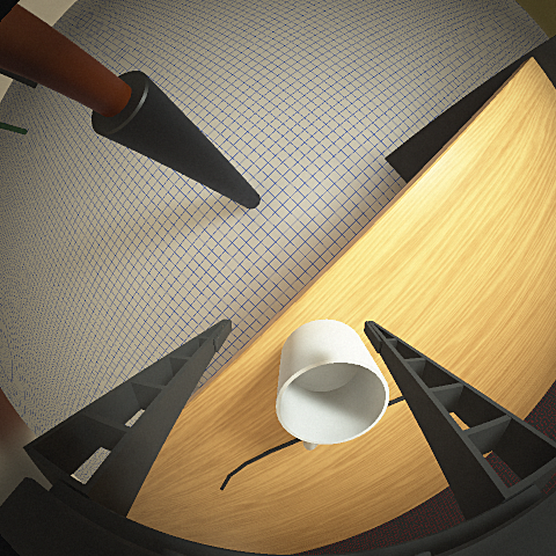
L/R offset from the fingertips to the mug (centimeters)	right by 3.3
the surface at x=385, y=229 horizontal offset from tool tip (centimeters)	right by 8.5
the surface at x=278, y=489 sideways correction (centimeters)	left by 3.3
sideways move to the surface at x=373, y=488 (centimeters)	right by 13.0
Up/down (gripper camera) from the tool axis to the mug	down
